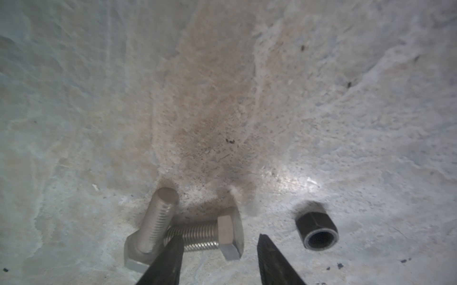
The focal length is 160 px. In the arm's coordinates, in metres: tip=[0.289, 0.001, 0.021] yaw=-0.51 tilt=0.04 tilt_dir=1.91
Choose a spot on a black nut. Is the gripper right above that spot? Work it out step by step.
Black nut: pixel (318, 230)
Spot straight below the gripper: (219, 244)
Offset right in the image ≈ 0.058 m
Offset up in the image ≈ 0.006 m
Image right, in the arm's axes = (cos(yaw), sin(yaw)) = (cos(-0.51), sin(-0.51)) = (0.873, -0.488)
Image up, in the arm's axes = (-sin(yaw), cos(yaw)) = (0.488, 0.873)
Move = offset right * image right + offset up * image up = 0.058 * (0.873, -0.488) + 0.006 * (0.488, 0.873) = (0.054, -0.023) m
New position = tip + move = (0.289, 0.001) + (0.054, -0.023) = (0.343, -0.022) m
Distance to move = sqrt(0.054^2 + (-0.023)^2) = 0.059 m
Lined up (within 0.02 m)? 0.059 >= 0.02, so no
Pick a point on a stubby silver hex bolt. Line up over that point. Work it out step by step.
Stubby silver hex bolt: pixel (143, 245)
Spot straight below the gripper: (219, 244)
Offset right in the image ≈ -0.046 m
Offset up in the image ≈ -0.004 m
Image right, in the arm's axes = (cos(yaw), sin(yaw)) = (cos(-0.51), sin(-0.51)) = (0.873, -0.488)
Image up, in the arm's axes = (-sin(yaw), cos(yaw)) = (0.488, 0.873)
Move = offset right * image right + offset up * image up = -0.046 * (0.873, -0.488) + (-0.004) * (0.488, 0.873) = (-0.042, 0.019) m
New position = tip + move = (0.289, 0.001) + (-0.042, 0.019) = (0.247, 0.020) m
Distance to move = sqrt((-0.042)^2 + 0.019^2) = 0.046 m
Lined up to begin with (within 0.02 m)? 0.046 >= 0.02, so no
